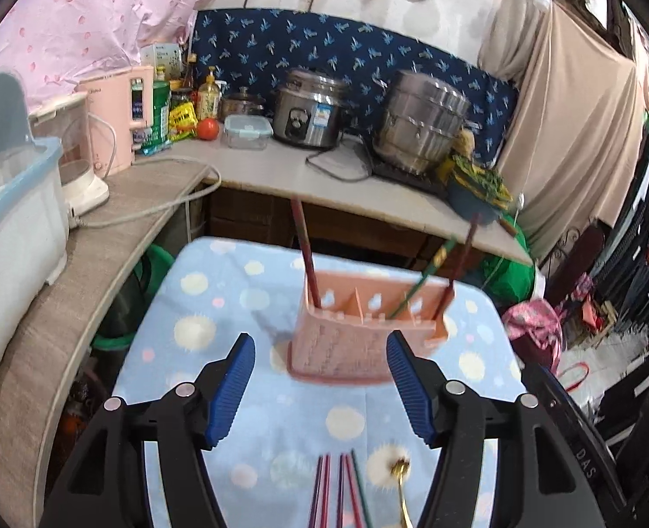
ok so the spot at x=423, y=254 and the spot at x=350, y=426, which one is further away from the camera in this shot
spot at x=423, y=254
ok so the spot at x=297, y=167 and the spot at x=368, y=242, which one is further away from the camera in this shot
spot at x=368, y=242
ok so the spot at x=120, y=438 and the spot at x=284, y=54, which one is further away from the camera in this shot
spot at x=284, y=54
